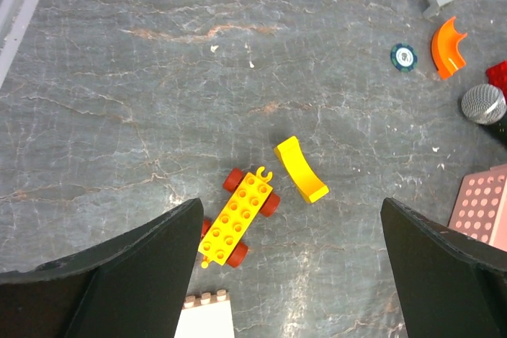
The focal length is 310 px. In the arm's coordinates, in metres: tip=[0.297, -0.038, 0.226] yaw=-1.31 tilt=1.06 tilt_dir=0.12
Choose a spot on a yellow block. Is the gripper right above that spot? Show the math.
Yellow block: pixel (238, 220)
Where the gripper would land: (253, 212)
Gap right in the picture ≈ -0.016 m
Gap up in the picture ≈ -0.008 m
Picture right, in the arm's axes = (cos(yaw), sin(yaw)) = (cos(-1.31), sin(-1.31)) = (0.258, -0.966)
Picture up, in the arm's axes = (-sin(yaw), cos(yaw)) = (0.966, 0.258)
Move = gap right × picture right + gap up × picture up = -0.016 × (0.258, -0.966) + (-0.008) × (0.966, 0.258) = (-0.012, 0.013) m
Goal = tip + move = (0.297, -0.038) + (-0.012, 0.013) = (0.285, -0.025) m
Distance to move = √((-0.012)² + 0.013²) = 0.018 m
Lined up (within 0.02 m)? 0.018 < 0.02, so yes
